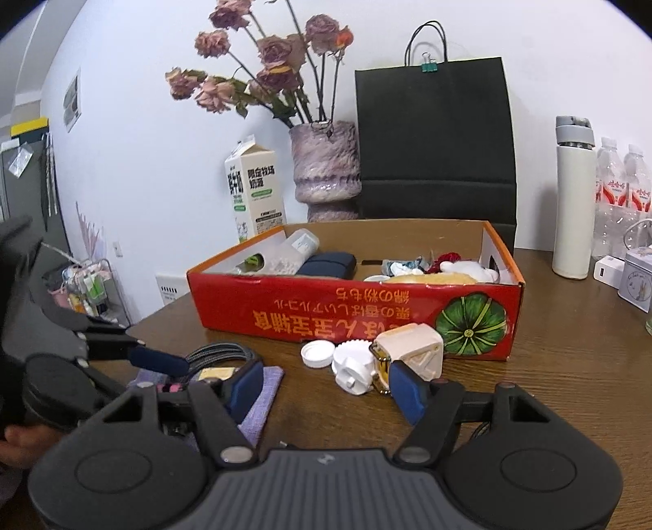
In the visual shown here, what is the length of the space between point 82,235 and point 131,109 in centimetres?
114.5

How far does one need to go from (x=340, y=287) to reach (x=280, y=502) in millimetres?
199

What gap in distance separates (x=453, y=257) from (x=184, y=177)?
83.7 centimetres

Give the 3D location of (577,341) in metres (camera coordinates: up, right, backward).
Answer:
(-0.047, 0.241, -0.216)

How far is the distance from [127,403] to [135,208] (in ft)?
4.169

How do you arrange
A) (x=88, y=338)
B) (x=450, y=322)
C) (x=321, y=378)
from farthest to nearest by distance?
(x=321, y=378), (x=450, y=322), (x=88, y=338)

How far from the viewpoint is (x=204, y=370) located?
0.820 ft

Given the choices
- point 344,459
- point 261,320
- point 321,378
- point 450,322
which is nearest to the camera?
point 344,459

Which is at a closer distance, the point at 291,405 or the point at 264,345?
the point at 291,405

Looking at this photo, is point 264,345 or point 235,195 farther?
point 235,195

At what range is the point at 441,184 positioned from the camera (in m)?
0.419

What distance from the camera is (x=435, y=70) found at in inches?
13.76

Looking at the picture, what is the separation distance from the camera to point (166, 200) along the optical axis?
91.7cm

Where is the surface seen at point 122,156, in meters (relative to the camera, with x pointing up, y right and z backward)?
(0.570, -0.860, -0.958)

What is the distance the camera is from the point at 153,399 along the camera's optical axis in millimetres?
73

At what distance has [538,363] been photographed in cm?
20.5

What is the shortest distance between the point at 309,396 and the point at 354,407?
0.119 ft

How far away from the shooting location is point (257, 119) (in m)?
0.634

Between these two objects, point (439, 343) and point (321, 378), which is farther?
point (321, 378)

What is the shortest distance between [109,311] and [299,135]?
166.8 centimetres

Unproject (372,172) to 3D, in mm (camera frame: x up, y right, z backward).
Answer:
(195, 72, -462)

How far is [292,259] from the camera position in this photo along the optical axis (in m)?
0.397

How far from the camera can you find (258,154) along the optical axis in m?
0.466
